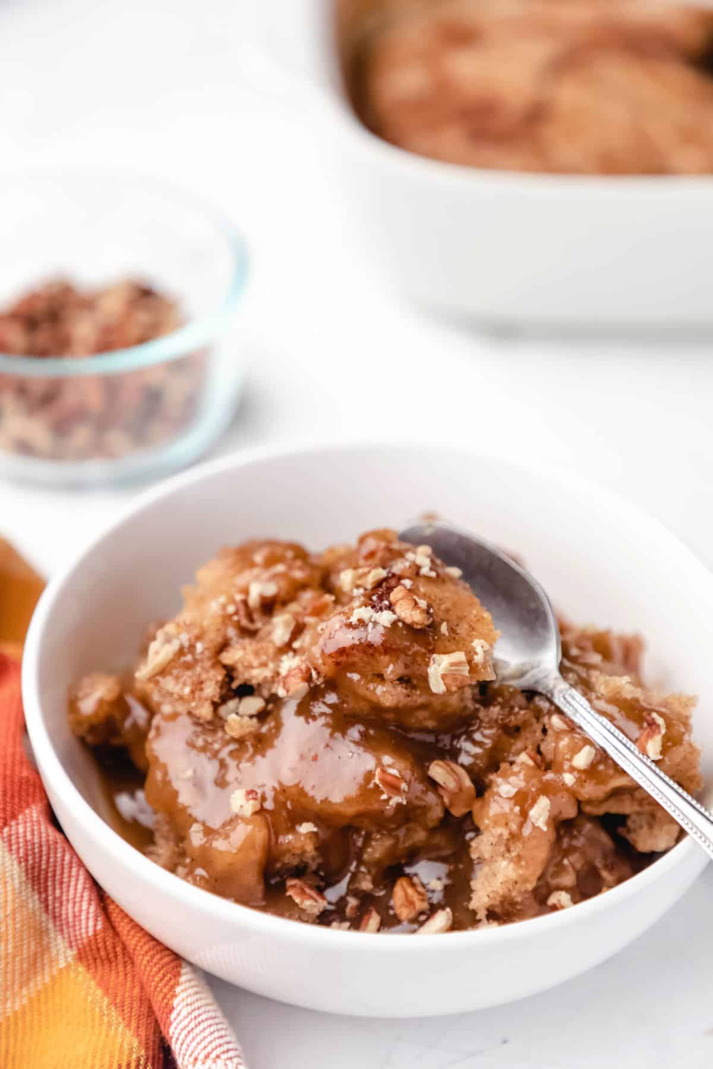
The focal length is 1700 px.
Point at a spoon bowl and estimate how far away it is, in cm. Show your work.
Pixel: (502, 603)
Opposite edges: (442, 524), (552, 671)
Apparent size = √((552 − 442)² + (671 − 524)²) = 184 px
Actual size ≈ 4.1 cm
Distance = focal length × actual size ÷ apparent size = 1700 × 4.1 ÷ 184 = 37.9 cm
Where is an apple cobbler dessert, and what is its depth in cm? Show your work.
Pixel: (372, 748)
Opposite edges: (73, 693), (697, 787)
Apparent size = √((697 − 73)² + (787 − 693)²) = 631 px
Actual size ≈ 13.2 cm
Distance = focal length × actual size ÷ apparent size = 1700 × 13.2 ÷ 631 = 35.6 cm
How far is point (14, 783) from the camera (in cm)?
37.4
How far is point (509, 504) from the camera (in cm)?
42.8
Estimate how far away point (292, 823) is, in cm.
35.0
